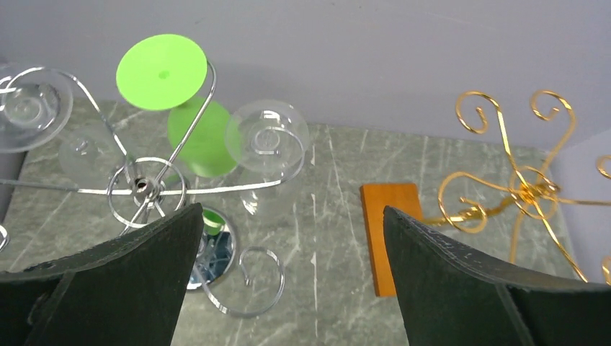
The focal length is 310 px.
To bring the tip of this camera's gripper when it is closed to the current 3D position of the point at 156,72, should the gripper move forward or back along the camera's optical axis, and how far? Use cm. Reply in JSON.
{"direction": "forward", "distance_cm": 11.3}

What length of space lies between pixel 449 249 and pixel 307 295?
19.45 inches

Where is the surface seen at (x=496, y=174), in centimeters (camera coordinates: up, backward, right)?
(0.1, -73.5, 45.6)

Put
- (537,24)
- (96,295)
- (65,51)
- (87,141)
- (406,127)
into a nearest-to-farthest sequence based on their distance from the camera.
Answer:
(96,295), (87,141), (537,24), (65,51), (406,127)

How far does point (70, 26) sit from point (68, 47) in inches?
1.97

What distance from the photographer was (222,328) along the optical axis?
50.0cm

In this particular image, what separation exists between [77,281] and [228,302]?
19.39 inches

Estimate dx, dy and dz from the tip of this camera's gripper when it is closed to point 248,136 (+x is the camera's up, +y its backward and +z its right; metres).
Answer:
(0.049, -0.110, -0.041)

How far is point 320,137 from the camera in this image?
0.664 metres

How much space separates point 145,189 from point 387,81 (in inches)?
17.99

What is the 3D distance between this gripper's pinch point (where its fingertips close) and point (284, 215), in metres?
0.444

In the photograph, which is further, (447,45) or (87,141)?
(447,45)

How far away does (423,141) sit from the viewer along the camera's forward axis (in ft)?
2.362

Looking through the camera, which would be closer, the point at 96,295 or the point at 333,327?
the point at 96,295

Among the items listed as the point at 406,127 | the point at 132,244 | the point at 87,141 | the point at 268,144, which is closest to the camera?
the point at 132,244

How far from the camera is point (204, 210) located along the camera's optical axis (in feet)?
1.779

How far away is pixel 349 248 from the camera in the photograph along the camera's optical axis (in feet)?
1.945

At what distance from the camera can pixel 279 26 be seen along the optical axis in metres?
0.448

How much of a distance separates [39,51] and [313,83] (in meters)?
0.445

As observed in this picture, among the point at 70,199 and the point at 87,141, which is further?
the point at 70,199

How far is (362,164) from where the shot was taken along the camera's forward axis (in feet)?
2.176

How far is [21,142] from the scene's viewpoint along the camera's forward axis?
0.218m

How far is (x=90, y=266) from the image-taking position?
0.075 meters

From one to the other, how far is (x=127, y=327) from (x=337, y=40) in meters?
0.468

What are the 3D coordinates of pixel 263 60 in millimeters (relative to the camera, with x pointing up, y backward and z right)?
(187, -510, -68)

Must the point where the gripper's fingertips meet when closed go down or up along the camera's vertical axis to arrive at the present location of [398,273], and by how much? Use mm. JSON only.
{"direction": "down", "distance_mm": 22}

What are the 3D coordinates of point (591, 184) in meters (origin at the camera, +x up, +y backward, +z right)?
(-0.023, -0.723, 0.674)
